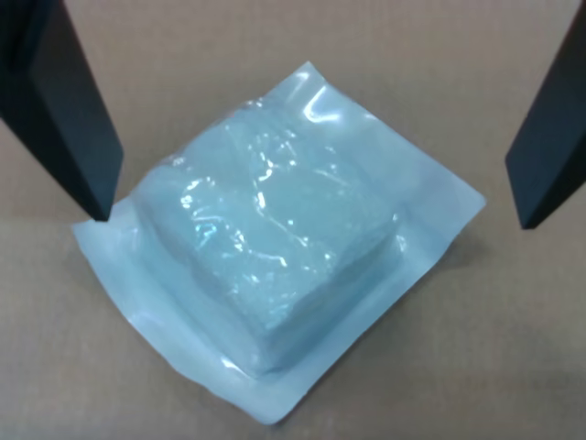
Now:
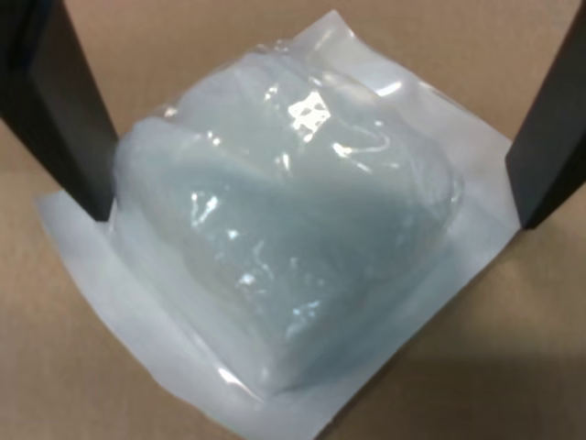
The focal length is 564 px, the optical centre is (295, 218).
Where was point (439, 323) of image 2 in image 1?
[387, 325]
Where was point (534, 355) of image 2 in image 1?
[460, 354]
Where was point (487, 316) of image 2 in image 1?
[425, 322]
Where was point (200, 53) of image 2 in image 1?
[208, 96]
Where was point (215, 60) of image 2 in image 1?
[220, 102]
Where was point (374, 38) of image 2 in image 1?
[353, 87]
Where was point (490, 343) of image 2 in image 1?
[425, 343]
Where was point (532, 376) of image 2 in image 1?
[456, 370]
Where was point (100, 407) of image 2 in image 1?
[116, 378]
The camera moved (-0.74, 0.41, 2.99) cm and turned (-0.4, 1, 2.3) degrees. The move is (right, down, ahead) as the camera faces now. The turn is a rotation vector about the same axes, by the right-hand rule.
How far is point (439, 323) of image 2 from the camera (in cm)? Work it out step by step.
Match in image 1: (387, 325)
Lens distortion: small
With the camera's turn undone = (387, 325) rotated by (0.4, -1, -2.3) degrees = (381, 317)
Disparity in x = 381 - 439 = -58 px
Pixels from centre = 381 - 295 = 86 px
Depth = (focal length · move right - pixels from centre · move ahead) / disparity = (564 · (-0.74) - 86 · 2.99) / (-58) = (-417.36 - 257.14) / (-58) = -674.5 / (-58) = 11.6 cm
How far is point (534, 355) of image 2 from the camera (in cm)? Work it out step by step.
Match in image 1: (460, 354)
Lens distortion: small
With the camera's turn undone = (460, 354) rotated by (0.4, -1, -2.3) degrees = (454, 343)
Disparity in x = 454 - 534 = -80 px
Pixels from centre = 454 - 295 = 159 px
Depth = (focal length · move right - pixels from centre · move ahead) / disparity = (564 · (-0.74) - 159 · 2.99) / (-80) = (-417.36 - 475.41) / (-80) = -892.77 / (-80) = 11.2 cm
